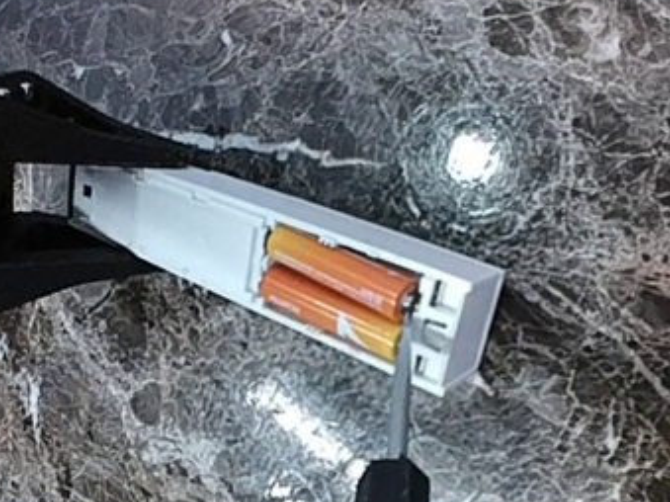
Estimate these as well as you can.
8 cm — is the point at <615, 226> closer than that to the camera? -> No.
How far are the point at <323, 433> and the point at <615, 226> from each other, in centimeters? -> 10.1 cm.
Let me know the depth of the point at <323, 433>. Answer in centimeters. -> 19.4 cm.
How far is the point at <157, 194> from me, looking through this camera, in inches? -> 7.9 in.
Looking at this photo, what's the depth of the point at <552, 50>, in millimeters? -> 174 mm.
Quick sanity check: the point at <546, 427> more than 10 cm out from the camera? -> Yes.
